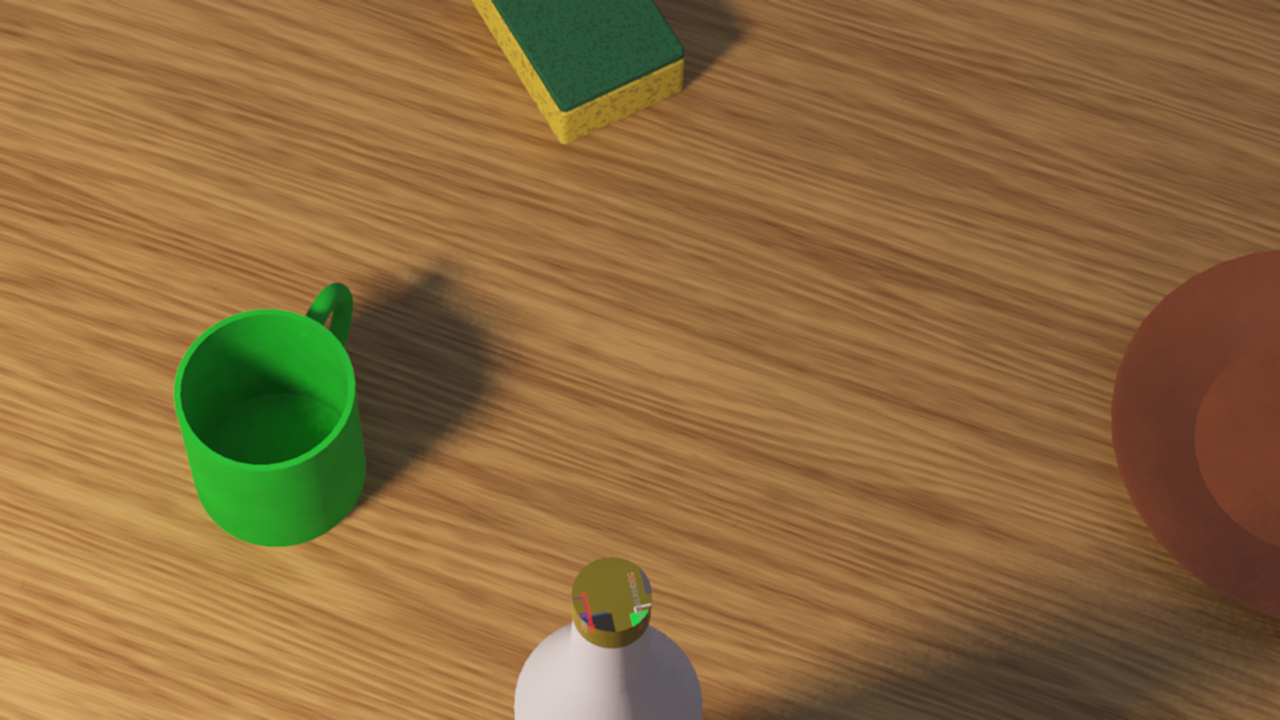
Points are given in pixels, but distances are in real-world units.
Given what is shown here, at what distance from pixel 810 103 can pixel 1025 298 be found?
15.3cm

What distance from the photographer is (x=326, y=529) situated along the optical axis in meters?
1.514

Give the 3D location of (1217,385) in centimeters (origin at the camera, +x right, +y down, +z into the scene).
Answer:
(28.3, 1.2, 155.7)

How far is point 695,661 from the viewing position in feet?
4.894

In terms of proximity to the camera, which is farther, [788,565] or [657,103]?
[657,103]

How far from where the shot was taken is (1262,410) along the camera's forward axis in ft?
5.091

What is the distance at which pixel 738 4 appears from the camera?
1656 millimetres

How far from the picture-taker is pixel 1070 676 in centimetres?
149.2

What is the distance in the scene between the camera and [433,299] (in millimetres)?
1575

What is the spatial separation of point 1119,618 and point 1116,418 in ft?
0.320

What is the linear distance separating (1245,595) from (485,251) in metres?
0.409

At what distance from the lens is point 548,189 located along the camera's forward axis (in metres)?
1.604

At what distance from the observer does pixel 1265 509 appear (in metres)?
1.528

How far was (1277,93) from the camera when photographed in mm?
1638

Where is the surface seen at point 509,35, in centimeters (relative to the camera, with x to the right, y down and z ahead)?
(-6.6, -16.5, 161.2)

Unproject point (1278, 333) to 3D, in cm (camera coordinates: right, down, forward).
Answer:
(31.5, -1.3, 156.9)

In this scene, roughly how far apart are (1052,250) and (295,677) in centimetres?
43.4

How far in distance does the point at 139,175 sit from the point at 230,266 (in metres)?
0.071

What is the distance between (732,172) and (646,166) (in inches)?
1.72
